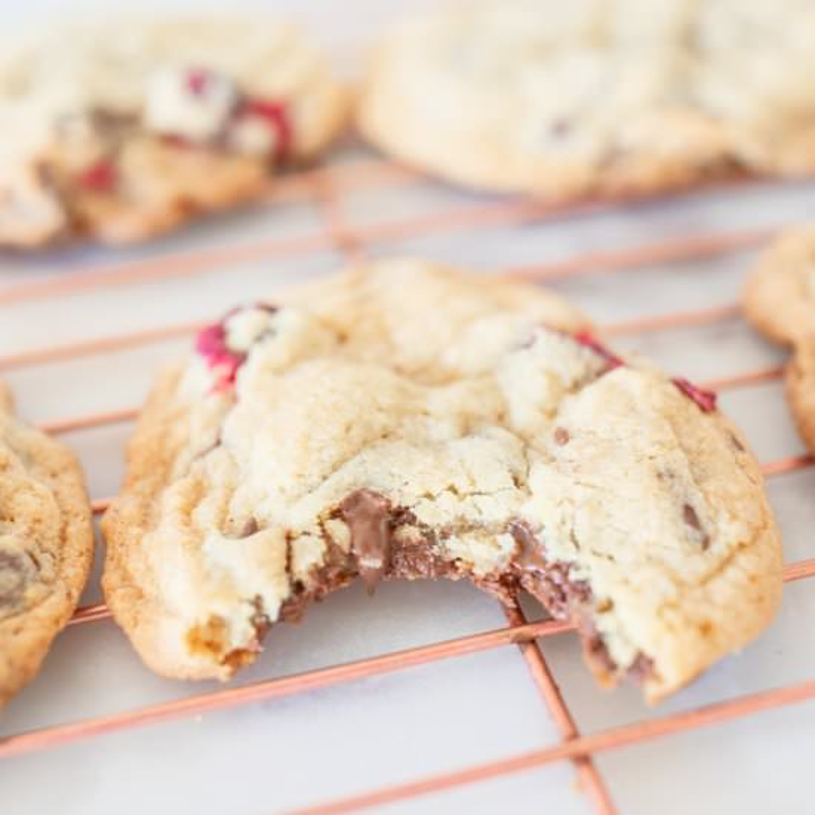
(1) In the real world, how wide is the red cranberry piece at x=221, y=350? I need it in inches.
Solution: I'd say 0.3 inches.
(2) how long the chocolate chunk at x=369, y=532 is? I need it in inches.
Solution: Around 0.5 inches, longest side.
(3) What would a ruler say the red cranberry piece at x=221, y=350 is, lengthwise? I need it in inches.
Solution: Roughly 0.5 inches.
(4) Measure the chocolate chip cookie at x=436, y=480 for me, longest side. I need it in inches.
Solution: It comes to about 3.1 inches.
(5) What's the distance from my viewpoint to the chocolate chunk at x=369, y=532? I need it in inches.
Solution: Close to 7.8 inches.
